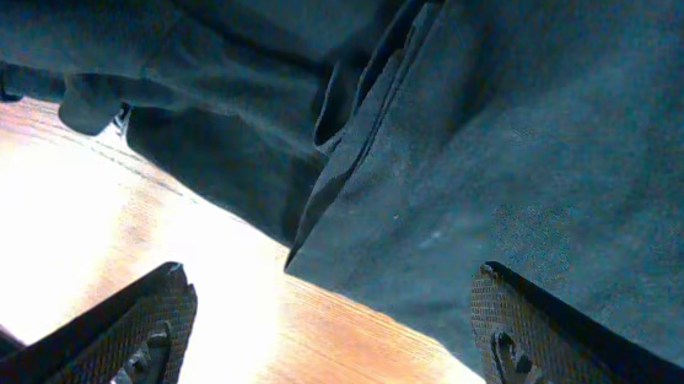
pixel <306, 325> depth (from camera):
22cm
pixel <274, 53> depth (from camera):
14cm
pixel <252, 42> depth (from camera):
14cm
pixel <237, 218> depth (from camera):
21cm
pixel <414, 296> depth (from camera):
15cm
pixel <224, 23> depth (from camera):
14cm
